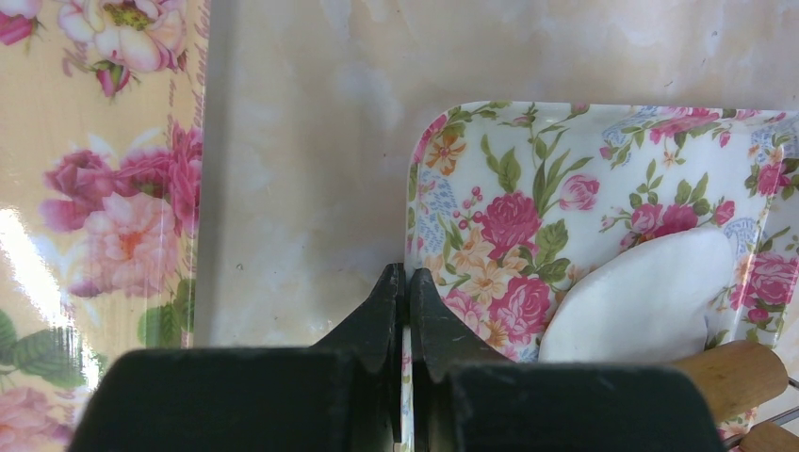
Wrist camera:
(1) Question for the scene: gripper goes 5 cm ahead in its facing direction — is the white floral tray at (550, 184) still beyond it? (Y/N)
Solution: N
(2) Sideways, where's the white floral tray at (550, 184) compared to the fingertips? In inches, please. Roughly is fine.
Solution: Right by 2 in
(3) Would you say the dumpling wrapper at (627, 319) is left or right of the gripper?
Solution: Right
